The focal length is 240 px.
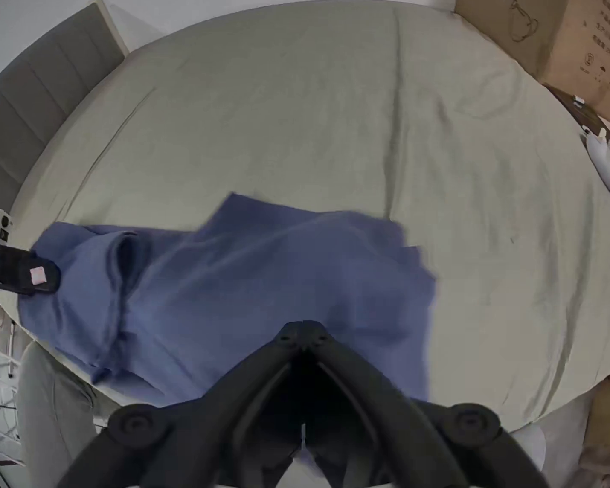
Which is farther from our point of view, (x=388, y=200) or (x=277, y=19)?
(x=277, y=19)

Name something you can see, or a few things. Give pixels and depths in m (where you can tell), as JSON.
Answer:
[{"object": "grey padded headboard", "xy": [10, 111]}, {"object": "shirt", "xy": [245, 274], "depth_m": 0.194}]

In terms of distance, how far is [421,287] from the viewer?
0.570 ft

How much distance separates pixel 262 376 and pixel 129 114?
542 millimetres

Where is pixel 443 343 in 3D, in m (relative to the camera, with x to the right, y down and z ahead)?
(0.108, 0.079, 0.161)

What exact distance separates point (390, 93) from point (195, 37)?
2.337ft

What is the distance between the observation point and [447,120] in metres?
0.25

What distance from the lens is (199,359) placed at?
0.564 ft

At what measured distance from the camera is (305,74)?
1.043 feet

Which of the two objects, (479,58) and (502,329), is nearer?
(502,329)

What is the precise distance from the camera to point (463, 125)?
0.24 m

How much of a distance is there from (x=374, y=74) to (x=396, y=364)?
0.38 meters

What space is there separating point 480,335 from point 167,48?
3.384 ft

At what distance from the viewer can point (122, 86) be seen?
0.46 metres

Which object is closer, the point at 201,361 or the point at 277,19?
the point at 201,361

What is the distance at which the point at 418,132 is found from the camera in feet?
0.80

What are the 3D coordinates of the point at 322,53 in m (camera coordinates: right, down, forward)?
(0.034, -0.344, 0.348)

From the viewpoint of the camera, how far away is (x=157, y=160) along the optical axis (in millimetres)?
279
